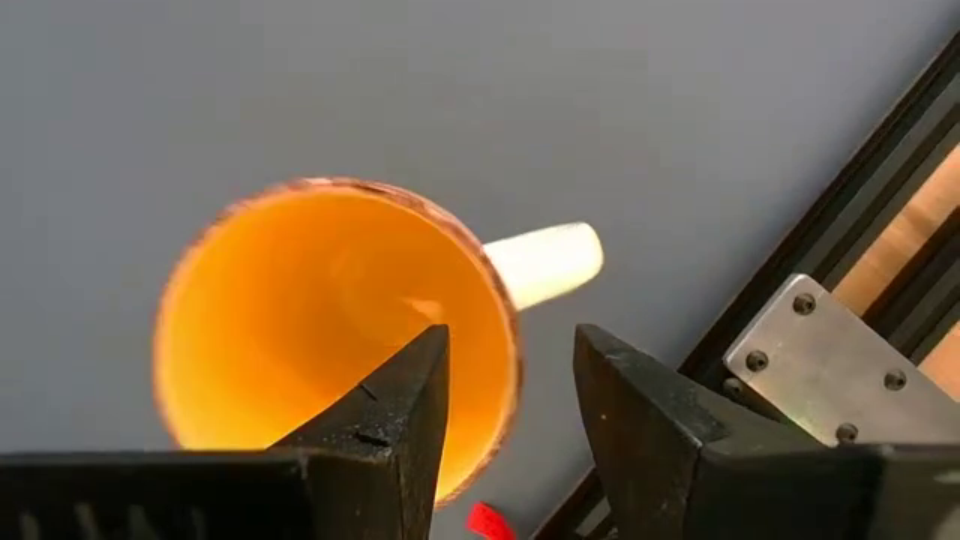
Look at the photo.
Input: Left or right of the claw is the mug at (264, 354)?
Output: Left.
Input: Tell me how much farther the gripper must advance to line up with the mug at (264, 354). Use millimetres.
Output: 27 mm.
